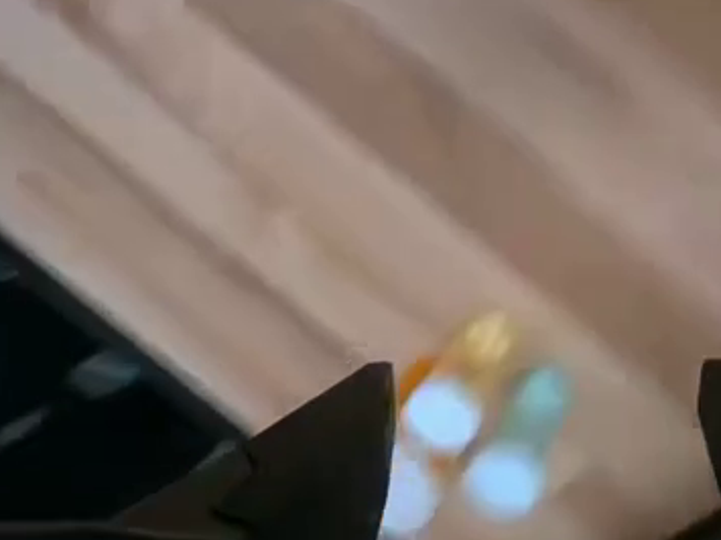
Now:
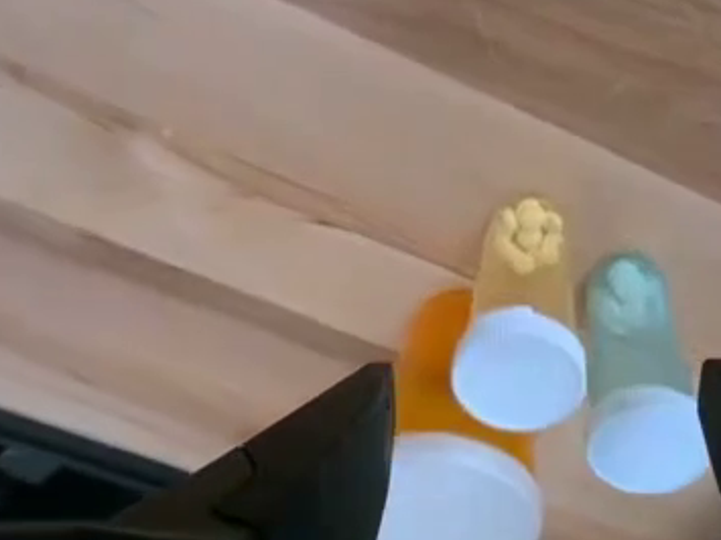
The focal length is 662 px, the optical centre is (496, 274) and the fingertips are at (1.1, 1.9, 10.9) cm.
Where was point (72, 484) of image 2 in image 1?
[138, 396]
